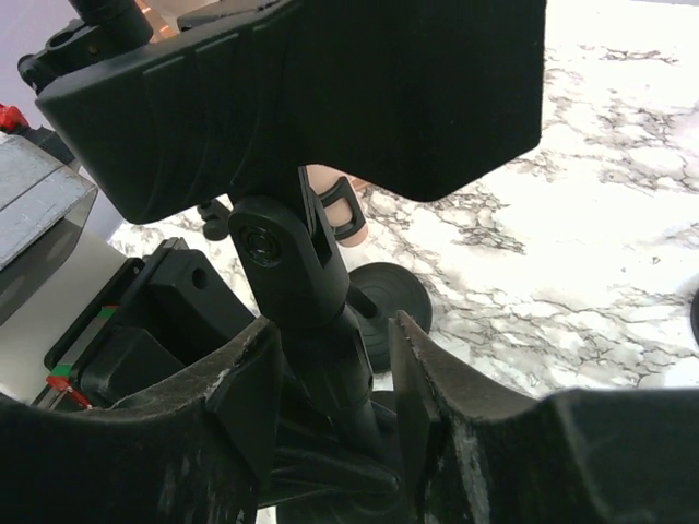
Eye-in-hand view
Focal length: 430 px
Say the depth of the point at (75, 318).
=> 0.136 meters.
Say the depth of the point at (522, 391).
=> 0.359 meters.
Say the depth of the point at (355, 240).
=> 0.287 meters.
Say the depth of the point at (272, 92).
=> 0.074 meters.
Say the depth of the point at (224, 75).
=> 0.071 meters.
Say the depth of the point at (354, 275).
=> 0.447 meters.
